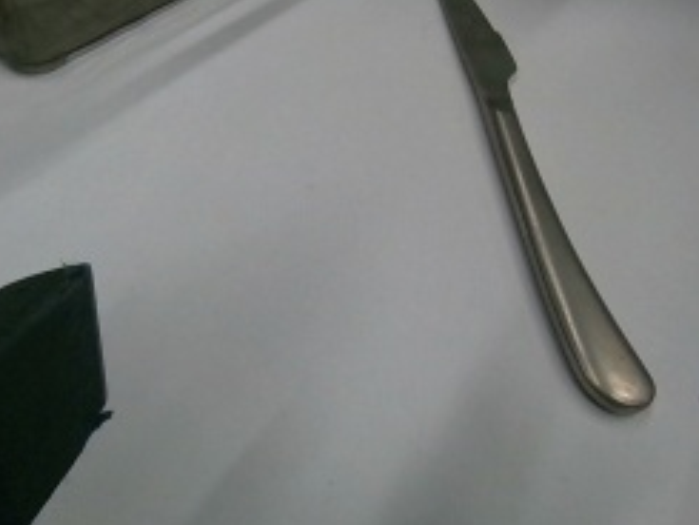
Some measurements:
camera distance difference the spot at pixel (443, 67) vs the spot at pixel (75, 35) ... 36 mm
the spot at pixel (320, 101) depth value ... 207 mm
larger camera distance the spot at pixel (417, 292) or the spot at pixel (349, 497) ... the spot at pixel (417, 292)
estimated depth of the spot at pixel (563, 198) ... 196 mm
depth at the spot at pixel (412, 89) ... 219 mm
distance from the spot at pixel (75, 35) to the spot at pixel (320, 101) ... 82 mm
